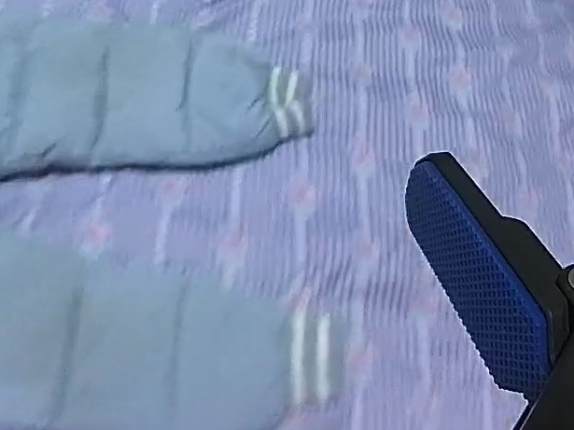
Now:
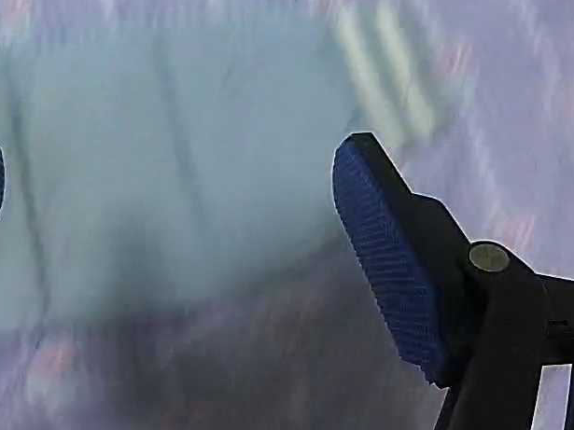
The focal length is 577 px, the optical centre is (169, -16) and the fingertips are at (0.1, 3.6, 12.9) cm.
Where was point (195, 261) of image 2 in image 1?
[160, 425]
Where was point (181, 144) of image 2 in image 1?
[175, 355]
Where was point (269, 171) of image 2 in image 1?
[221, 388]
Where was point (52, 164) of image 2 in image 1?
[92, 338]
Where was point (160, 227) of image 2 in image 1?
[145, 398]
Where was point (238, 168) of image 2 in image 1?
[204, 380]
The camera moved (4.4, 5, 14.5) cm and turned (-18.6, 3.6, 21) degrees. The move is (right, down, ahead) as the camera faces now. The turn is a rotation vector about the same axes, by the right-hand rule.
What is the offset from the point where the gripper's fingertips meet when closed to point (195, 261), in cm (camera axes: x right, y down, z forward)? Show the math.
Same point in image 1: (160, 425)
Lens distortion: too large to triangulate
Estimated depth ~ 20.9 cm
Right of the camera ~ 1.0 cm
Down from the camera ~ 11.0 cm
Offset = (right, down, depth) - fingertips = (1.0, 11.0, 20.9) - (0.1, 3.6, 12.9) = (0.9, 7.4, 8.0) cm
Would closing now pinch that exact spot? no
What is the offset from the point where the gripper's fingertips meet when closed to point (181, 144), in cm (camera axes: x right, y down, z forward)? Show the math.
Same point in image 1: (175, 355)
Lens distortion: too large to triangulate
Estimated depth ~ 23.4 cm
Right of the camera ~ 0.5 cm
Down from the camera ~ 6.7 cm
Offset = (right, down, depth) - fingertips = (0.5, 6.7, 23.4) - (0.1, 3.6, 12.9) = (0.4, 3.1, 10.5) cm
Would closing now pinch that exact spot? no
